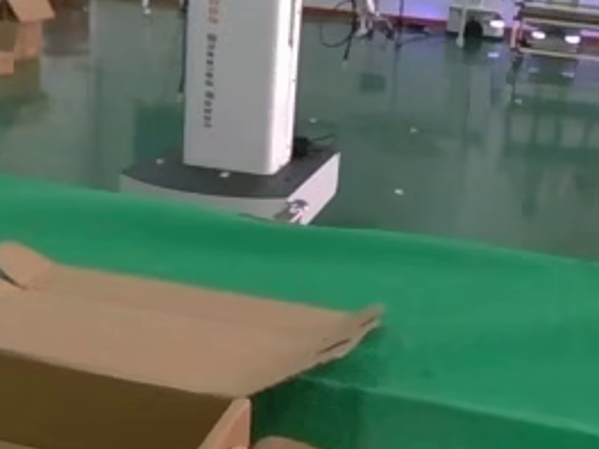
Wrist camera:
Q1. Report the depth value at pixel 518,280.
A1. The depth is 28.4 in.

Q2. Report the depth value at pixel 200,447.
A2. The depth is 16.4 in.

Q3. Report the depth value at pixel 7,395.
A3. The depth is 19.5 in.

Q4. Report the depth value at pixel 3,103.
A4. The depth is 172.9 in.

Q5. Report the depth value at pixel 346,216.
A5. The depth is 125.2 in.

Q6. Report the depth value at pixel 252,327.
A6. The depth is 24.7 in.

